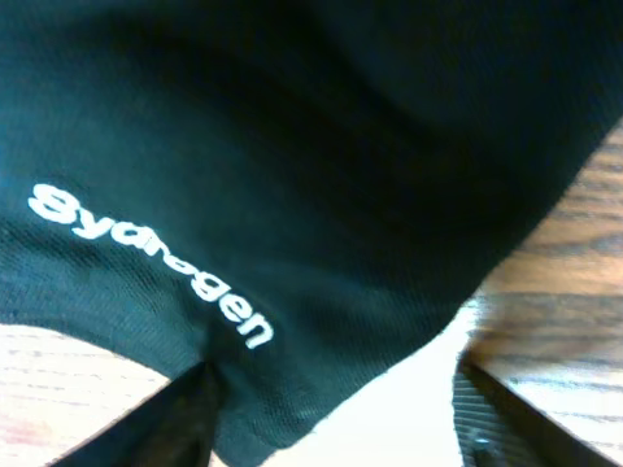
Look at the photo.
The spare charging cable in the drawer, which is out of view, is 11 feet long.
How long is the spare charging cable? 11 feet
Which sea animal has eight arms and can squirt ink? An octopus
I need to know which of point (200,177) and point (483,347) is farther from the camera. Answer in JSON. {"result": "point (483,347)"}
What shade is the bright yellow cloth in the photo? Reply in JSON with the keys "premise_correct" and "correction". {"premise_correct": false, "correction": "The cloth is not bright yellow; it is very dark, close to black."}
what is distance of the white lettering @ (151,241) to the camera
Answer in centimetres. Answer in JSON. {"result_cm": 8.0}
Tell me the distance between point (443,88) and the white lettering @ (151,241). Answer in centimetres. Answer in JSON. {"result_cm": 5.8}
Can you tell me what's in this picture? A close-up of dark fabric with a white printed word on it, lying on a wood-grain surface, with blurry dark gripper tips at the bottom edge.
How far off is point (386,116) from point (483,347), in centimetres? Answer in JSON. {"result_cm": 5.7}
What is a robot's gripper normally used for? It is used for grasping and holding objects so they can be moved.
